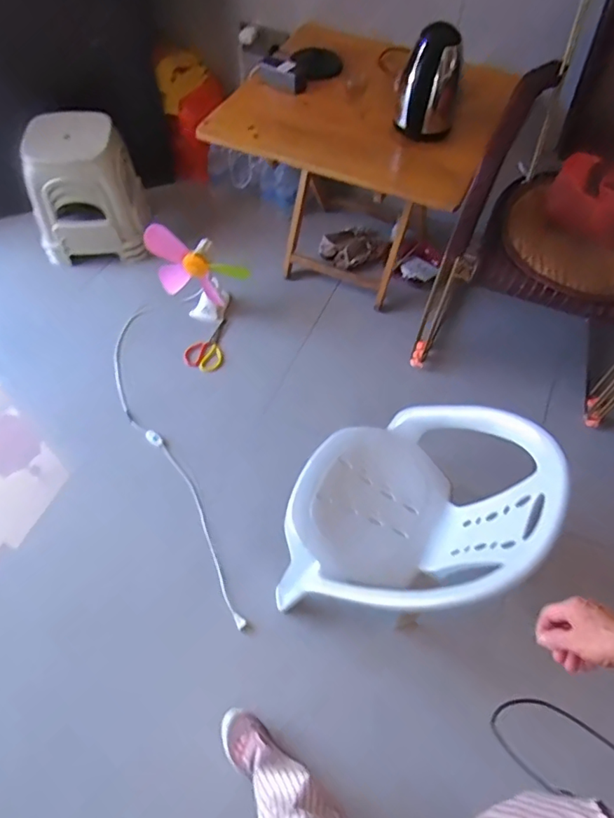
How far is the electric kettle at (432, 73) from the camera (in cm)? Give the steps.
Edges: (439, 20), (421, 140)
True size: about 29.2 cm
Size in the image = sqrt((439 - 421)^2 + (140 - 20)^2) = 121 px
Focal length: about 520 px
Depth = focal length * true size / size in the image = 520 * 29.2 / 121 = 125.5 cm
